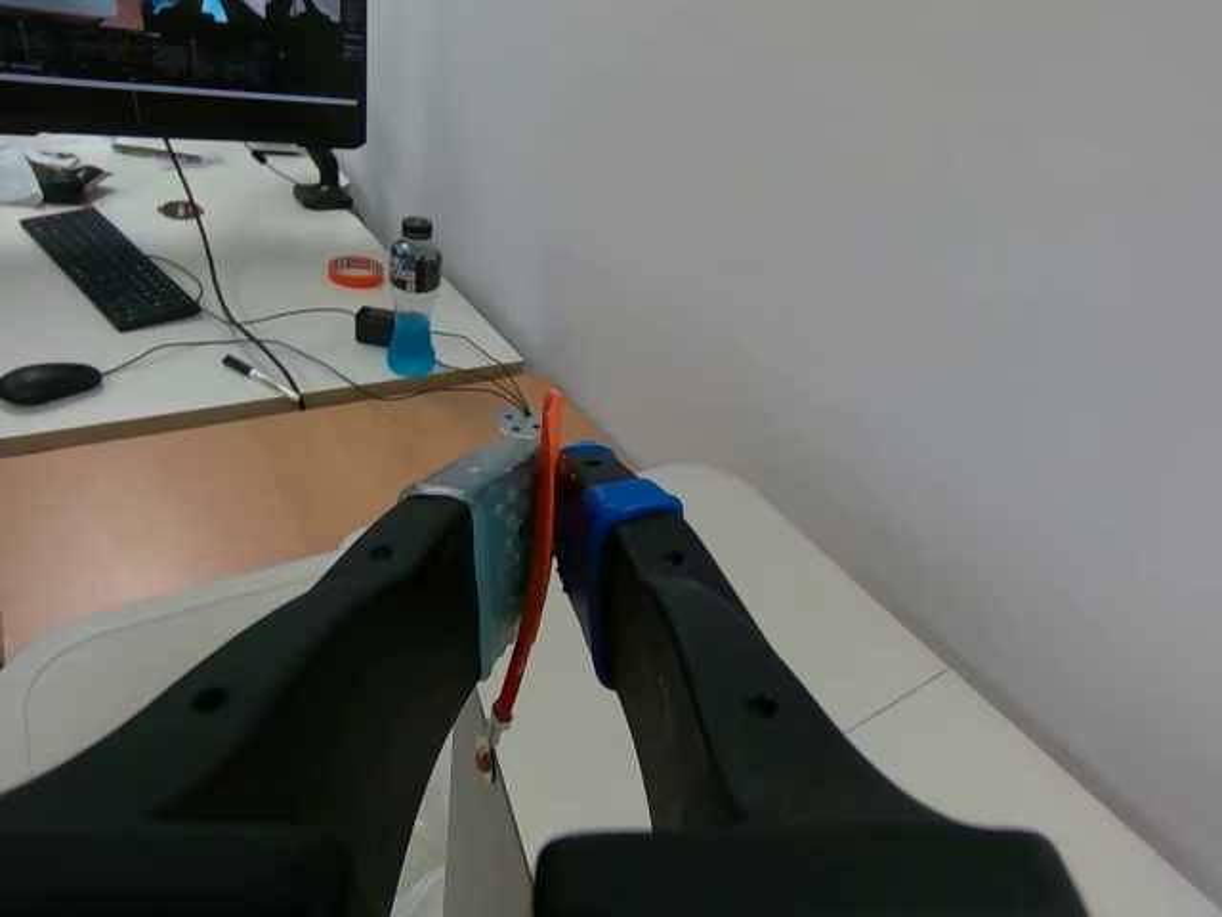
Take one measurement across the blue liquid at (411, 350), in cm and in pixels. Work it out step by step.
Actual size ~ 9.4 cm
Endpoints: (411, 312), (411, 377)
Apparent size = 377 - 312 = 65 px
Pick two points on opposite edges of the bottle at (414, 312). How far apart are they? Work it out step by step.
Actual size ~ 22.5 cm
Endpoints: (413, 375), (417, 219)
Apparent size = sqrt((417 - 413)**2 + (375 - 219)**2) = 156 px
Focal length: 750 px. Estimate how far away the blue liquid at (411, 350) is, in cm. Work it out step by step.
Distance from the camera = focal length * actual size / apparent size = 750 * 9.4 / 65 = 108.5 cm
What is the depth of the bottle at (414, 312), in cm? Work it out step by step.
Distance from the camera = focal length * actual size / apparent size = 750 * 22.5 / 156 = 108.2 cm
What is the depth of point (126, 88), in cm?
111.8
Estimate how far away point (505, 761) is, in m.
0.419
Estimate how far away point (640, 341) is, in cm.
97.1
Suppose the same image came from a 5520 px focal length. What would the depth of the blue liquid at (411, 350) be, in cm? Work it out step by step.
Distance from the camera = focal length * actual size / apparent size = 5520 * 9.4 / 65 = 798.3 cm
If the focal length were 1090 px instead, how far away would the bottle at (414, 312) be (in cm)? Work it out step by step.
Distance from the camera = focal length * actual size / apparent size = 1090 * 22.5 / 156 = 157.2 cm
